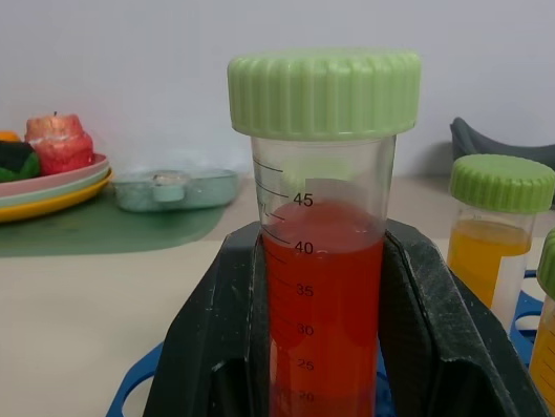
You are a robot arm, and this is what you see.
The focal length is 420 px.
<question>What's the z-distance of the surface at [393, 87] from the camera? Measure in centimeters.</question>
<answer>6 cm</answer>
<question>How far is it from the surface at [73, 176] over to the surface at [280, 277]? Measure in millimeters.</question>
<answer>402 mm</answer>
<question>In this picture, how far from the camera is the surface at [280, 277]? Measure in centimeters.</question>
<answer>8 cm</answer>
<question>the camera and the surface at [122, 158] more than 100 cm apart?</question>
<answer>no</answer>
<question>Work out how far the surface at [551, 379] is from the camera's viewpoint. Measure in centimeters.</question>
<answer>10 cm</answer>
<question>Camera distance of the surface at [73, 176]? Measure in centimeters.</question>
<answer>42 cm</answer>
